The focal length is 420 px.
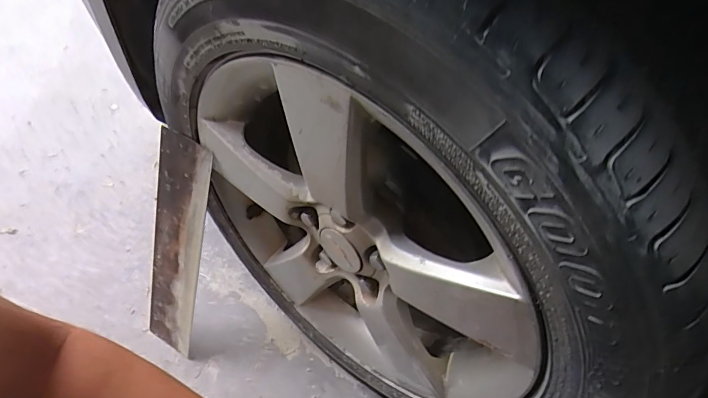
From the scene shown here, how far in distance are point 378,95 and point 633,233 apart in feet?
0.526

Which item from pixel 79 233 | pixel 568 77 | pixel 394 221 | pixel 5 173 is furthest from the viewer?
pixel 5 173

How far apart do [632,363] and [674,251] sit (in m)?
0.084

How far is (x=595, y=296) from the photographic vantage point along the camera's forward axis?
237 millimetres

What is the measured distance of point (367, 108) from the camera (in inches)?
11.28

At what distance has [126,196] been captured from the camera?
86.6 centimetres

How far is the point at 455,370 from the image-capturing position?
0.478 metres

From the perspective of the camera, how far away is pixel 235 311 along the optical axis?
724mm

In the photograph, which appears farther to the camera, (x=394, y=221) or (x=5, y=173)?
(x=5, y=173)

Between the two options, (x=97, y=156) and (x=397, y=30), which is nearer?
(x=397, y=30)

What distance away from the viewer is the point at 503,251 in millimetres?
280

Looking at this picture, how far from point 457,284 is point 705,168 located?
0.175 meters

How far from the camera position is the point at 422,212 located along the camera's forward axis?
16.16 inches

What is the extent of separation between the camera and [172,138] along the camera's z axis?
523mm

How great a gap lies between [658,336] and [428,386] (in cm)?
30.9

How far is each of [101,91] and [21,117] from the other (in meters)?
0.188

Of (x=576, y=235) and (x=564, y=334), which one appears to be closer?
(x=576, y=235)

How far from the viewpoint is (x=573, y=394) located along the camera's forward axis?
304mm

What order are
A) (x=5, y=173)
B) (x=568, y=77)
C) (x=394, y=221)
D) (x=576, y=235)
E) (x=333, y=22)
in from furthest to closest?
1. (x=5, y=173)
2. (x=394, y=221)
3. (x=333, y=22)
4. (x=576, y=235)
5. (x=568, y=77)

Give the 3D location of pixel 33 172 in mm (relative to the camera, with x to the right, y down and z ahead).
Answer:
(-689, -57, 893)

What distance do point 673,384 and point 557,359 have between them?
0.066 m

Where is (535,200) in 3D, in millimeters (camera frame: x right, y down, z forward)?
(99, 1, 226)

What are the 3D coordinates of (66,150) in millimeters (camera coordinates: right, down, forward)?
(-655, -110, 945)
